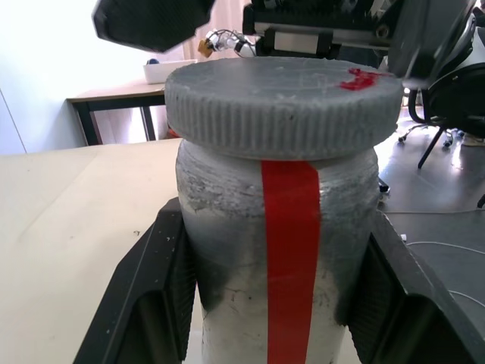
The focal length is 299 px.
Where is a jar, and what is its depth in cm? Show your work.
Position in the image: (280, 249)
Endpoints: (182, 210), (373, 210)
Apparent size = 373 - 182 = 191 px
True size ≈ 4.1 cm
Depth = focal length × true size / apparent size = 299 × 4.1 / 191 = 6.4 cm
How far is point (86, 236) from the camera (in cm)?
33.6
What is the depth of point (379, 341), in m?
0.06
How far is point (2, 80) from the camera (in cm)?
80.3
